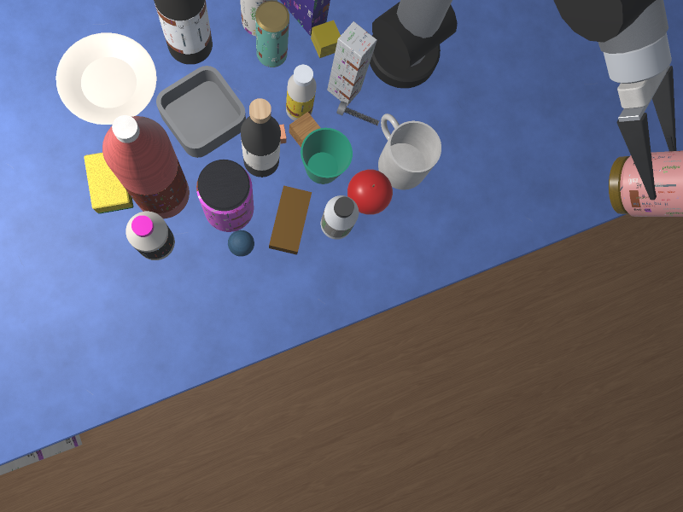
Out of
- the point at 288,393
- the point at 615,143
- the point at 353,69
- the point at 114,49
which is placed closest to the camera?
the point at 353,69

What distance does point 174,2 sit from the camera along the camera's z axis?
3.283ft

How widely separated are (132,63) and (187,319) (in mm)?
443

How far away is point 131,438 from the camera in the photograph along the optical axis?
1949 mm

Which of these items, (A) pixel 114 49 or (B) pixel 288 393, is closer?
(A) pixel 114 49

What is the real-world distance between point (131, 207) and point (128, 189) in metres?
0.153

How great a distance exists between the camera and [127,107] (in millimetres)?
1158

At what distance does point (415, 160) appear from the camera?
3.941 feet

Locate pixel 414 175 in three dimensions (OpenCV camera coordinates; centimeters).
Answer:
(11.6, -12.8, 110.8)

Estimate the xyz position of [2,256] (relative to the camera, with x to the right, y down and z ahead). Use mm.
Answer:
(-539, 1, 1106)

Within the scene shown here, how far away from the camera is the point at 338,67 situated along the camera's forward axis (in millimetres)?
1105

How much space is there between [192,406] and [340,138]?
3.731 ft

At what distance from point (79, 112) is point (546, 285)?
1504mm

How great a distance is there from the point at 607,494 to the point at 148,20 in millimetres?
1799

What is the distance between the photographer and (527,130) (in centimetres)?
123.7

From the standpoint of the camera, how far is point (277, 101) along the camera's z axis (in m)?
1.197

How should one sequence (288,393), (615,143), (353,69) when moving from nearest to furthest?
(353,69) < (615,143) < (288,393)

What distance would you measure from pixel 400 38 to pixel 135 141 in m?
0.455

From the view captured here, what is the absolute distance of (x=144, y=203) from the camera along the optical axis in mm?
1045

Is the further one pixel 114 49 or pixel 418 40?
pixel 114 49

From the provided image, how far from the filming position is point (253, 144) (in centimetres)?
102.5

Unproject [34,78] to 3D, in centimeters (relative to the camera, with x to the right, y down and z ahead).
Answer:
(-51.1, -29.6, 116.0)
